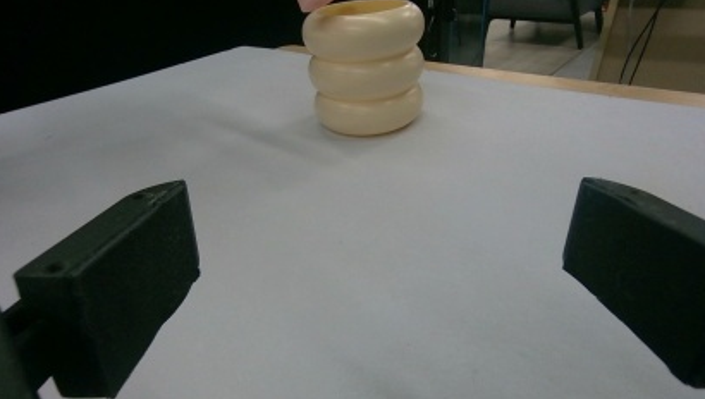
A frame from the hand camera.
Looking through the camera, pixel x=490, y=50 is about 305.1 cm away.
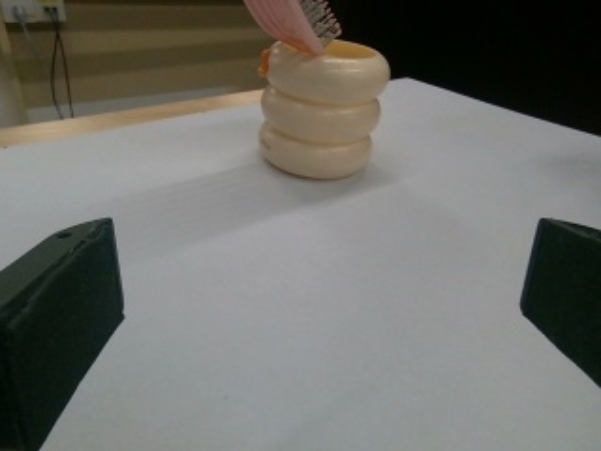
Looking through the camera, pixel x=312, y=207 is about 31.5 cm away.
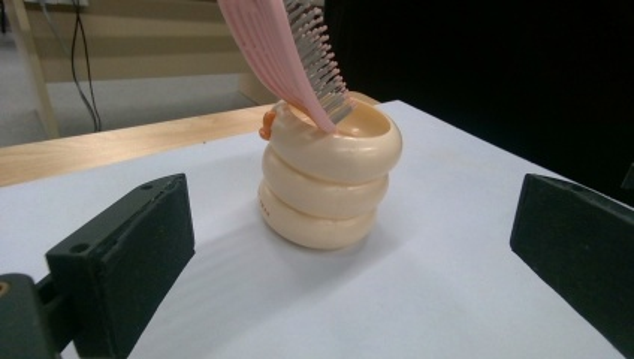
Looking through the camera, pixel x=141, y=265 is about 6.7 cm away.
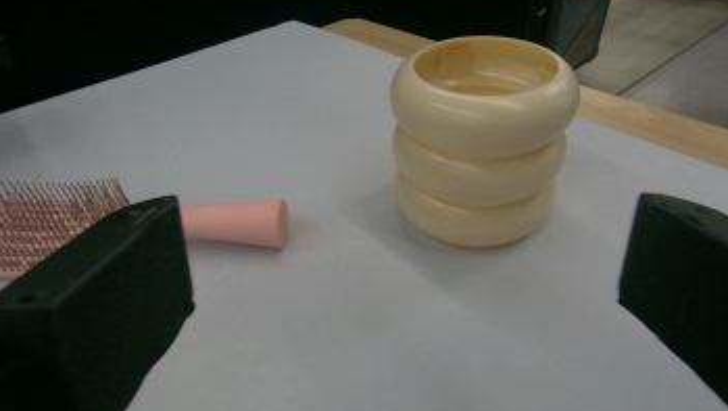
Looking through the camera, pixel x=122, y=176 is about 37.1 cm away.
